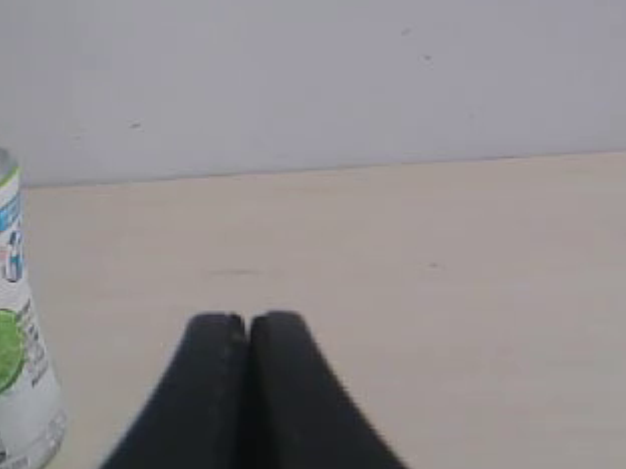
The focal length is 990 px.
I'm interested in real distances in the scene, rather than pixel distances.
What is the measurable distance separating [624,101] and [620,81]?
0.63 inches

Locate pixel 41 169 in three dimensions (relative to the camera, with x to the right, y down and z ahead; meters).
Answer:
(-0.202, -0.048, 0.724)

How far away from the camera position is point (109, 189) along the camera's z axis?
710mm

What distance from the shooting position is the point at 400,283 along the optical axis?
23.03 inches

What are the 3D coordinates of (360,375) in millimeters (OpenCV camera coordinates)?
(23, 70, 513)

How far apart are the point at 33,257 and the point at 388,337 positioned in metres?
0.241

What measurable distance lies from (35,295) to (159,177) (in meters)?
0.167

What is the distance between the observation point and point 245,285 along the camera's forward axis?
590mm

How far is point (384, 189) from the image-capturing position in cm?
69.0

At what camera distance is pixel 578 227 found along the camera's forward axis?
63.3 cm

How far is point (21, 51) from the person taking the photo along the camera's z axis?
67.6 centimetres

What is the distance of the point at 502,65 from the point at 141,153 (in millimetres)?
266

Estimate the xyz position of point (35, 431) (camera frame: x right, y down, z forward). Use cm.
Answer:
(-12.5, 8.8, 45.3)

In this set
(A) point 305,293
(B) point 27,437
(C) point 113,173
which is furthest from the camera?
(C) point 113,173

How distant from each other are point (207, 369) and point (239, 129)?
2.024 feet

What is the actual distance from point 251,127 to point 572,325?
274 mm

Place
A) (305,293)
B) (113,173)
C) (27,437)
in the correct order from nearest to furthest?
(27,437) < (305,293) < (113,173)

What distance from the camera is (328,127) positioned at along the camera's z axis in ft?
2.334

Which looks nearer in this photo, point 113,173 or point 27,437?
point 27,437

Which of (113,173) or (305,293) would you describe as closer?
(305,293)

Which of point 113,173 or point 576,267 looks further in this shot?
point 113,173

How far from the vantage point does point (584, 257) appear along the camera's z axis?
1.976 ft

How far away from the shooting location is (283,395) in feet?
0.320
